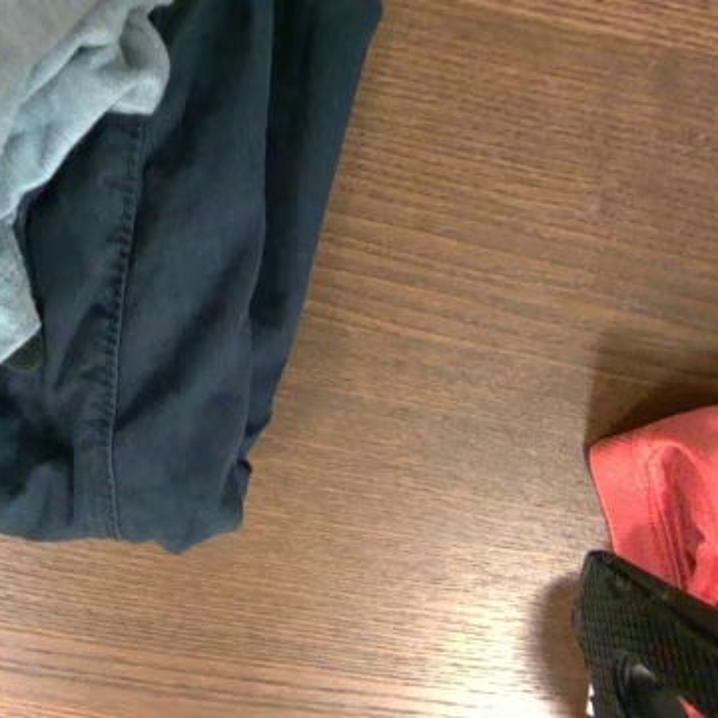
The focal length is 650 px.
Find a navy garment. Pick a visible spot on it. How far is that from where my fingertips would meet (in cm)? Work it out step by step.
Where the fingertips would meet: pixel (261, 590), depth ≈ 9.5 cm
Navy garment: pixel (94, 445), depth ≈ 18.2 cm
Ahead = object depth - fingertip depth = 18.2 - 9.5 = 8.7 cm
Right of the fingertips ≈ -4.8 cm
Down from the fingertips ≈ -1.0 cm
Distance = sqrt(ahead^2 + right^2 + down^2) = sqrt(8.7^2 + (-4.8)^2 + (-1.0)^2) = 10.0 cm
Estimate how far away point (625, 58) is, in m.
0.20
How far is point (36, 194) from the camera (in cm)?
16.8
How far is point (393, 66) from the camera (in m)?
0.20
